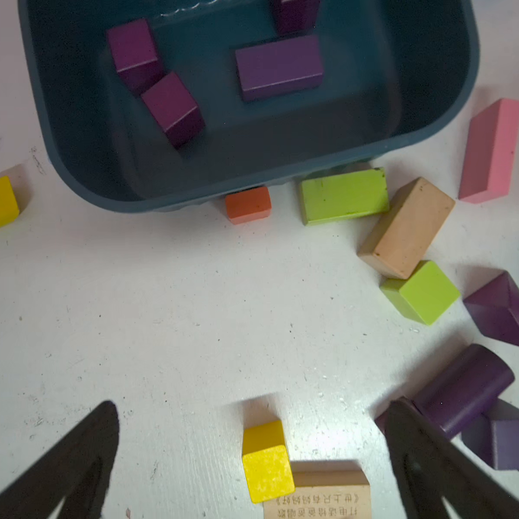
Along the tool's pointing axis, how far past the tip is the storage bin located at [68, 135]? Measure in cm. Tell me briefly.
Roughly 12.1 cm ahead of the tips.

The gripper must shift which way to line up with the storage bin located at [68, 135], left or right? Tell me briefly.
left

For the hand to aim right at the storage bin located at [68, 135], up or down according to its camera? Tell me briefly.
Looks like up.

